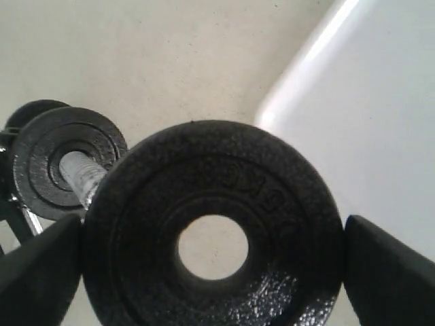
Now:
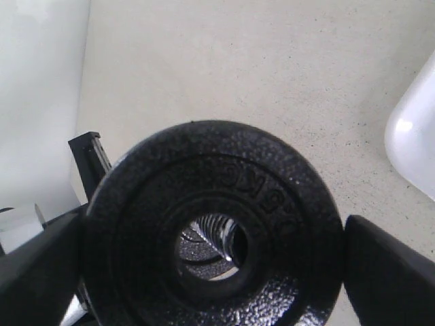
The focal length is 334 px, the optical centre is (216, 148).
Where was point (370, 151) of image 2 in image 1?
hidden
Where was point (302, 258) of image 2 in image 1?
moved
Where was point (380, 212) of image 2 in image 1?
hidden
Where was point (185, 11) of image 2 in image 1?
out of view
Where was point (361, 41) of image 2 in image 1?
[247, 39]
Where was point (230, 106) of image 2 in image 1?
[133, 85]
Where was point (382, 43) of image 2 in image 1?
[262, 44]
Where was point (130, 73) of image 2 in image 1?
[35, 37]
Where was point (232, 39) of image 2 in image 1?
[141, 19]
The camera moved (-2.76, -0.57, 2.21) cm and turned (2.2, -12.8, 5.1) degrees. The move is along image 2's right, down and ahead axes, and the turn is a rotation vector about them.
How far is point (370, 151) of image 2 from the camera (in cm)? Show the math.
Same point in image 1: hidden, so can't triangulate
Estimated depth: about 24.3 cm
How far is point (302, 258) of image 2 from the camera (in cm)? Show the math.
Same point in image 1: it moved, so can't triangulate
Estimated depth: about 9.7 cm
